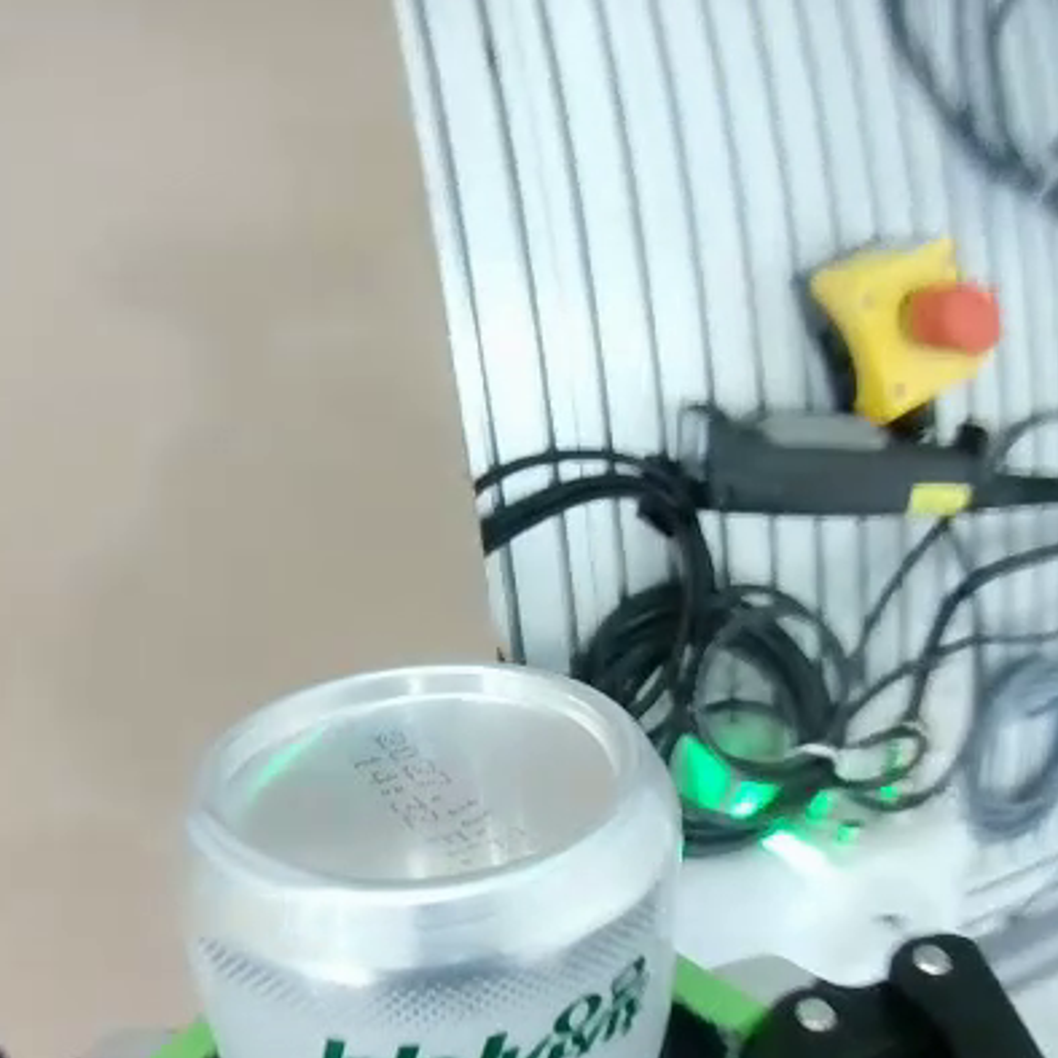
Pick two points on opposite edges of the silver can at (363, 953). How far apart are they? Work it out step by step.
Real span ≈ 5.0 cm
Opposite edges: (192, 957), (669, 946)
Apparent span = √((669 − 192)² + (957 − 946)²) = 477 px
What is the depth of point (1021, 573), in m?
0.514
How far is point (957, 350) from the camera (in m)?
0.392
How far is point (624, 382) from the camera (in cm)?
46.1
